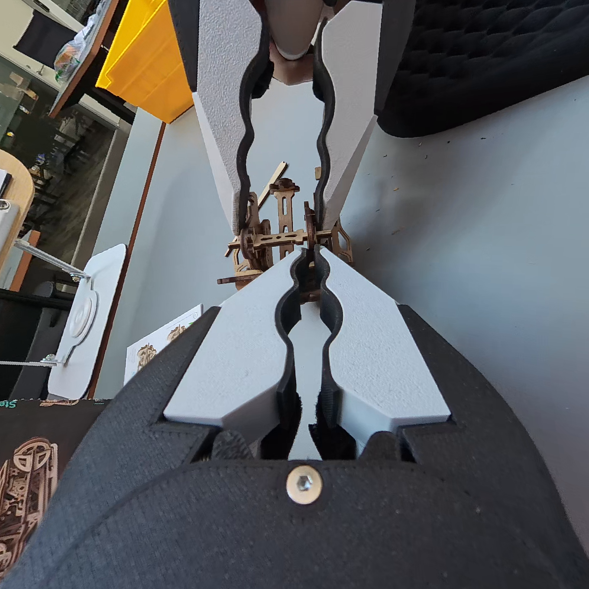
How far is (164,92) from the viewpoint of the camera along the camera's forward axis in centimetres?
43.6

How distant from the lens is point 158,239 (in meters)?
0.406

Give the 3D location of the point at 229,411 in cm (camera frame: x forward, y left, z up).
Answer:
(6.8, 1.4, -2.5)

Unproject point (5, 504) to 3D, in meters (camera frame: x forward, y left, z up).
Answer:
(0.279, 0.240, -0.174)

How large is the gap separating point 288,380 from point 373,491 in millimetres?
30

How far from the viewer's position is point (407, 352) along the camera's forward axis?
0.079 m

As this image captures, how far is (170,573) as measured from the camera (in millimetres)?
45

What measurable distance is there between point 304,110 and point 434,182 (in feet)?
0.548

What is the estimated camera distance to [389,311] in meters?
0.092

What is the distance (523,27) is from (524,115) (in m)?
0.045

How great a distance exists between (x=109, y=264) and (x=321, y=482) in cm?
52.9

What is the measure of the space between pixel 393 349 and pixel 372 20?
13.2 centimetres

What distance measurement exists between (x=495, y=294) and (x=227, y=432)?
138 mm

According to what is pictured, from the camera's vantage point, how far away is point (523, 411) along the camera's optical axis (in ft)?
0.405

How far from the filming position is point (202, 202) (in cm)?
35.7

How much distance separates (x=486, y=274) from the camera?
14.4cm

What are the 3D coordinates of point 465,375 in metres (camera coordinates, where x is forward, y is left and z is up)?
(0.072, -0.042, -0.020)

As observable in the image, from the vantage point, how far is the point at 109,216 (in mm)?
576
